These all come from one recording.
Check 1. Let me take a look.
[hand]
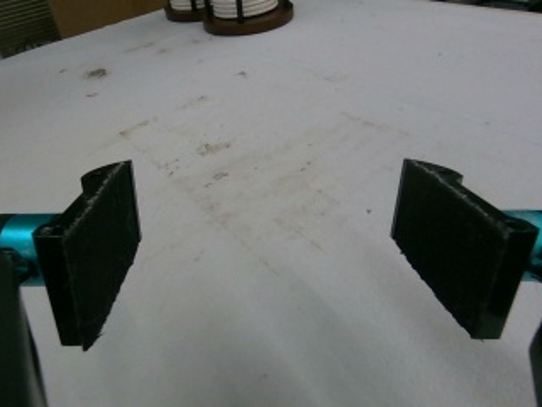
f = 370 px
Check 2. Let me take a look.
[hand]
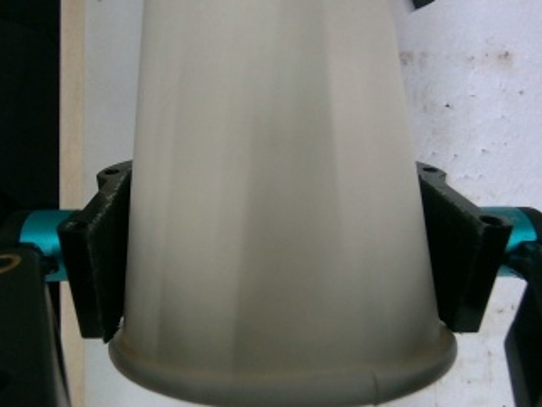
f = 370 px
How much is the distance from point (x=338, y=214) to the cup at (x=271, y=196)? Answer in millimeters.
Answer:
Looks like 13 millimeters.
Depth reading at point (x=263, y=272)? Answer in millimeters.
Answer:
It's 66 millimeters away.
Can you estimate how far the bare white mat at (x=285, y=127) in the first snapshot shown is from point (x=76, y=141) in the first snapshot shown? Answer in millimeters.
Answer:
About 151 millimeters, straight-line.
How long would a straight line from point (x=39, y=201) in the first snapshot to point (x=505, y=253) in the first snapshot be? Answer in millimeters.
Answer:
They're about 226 millimeters apart.
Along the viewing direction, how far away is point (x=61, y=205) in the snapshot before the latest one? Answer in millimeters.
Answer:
About 202 millimeters.
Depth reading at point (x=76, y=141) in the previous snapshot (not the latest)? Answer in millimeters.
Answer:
Around 257 millimeters.
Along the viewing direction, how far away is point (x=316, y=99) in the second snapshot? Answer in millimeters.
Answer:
72 millimeters.
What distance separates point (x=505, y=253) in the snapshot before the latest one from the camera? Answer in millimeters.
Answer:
Roughly 75 millimeters from the viewpoint.
